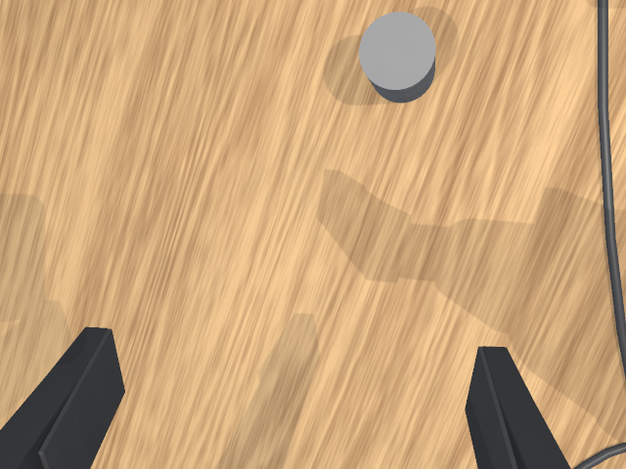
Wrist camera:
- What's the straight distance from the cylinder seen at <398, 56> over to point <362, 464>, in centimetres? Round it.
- I get 21 centimetres.
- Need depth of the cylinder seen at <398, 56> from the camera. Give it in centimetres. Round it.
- About 24 centimetres.
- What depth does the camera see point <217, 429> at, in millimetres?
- Close to 318 millimetres.
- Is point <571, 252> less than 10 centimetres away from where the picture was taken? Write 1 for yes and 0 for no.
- 0
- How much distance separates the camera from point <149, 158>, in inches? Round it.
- Maybe 12 inches.
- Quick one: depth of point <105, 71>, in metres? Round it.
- Point <105, 71> sits about 0.31 metres away.
